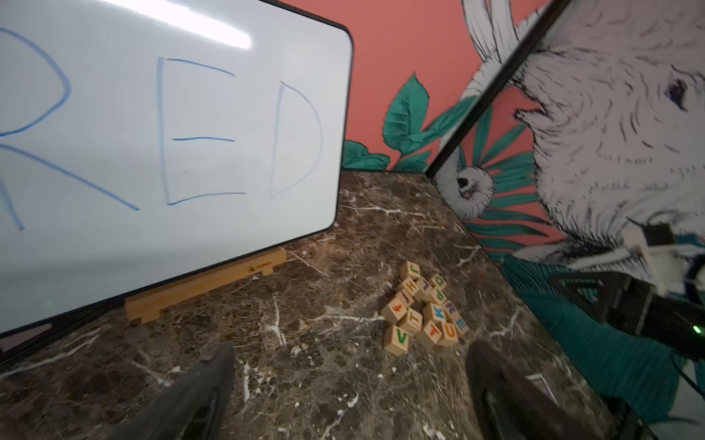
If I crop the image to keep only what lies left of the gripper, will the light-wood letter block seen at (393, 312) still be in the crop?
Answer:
no
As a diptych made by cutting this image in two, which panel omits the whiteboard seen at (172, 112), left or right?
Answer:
right
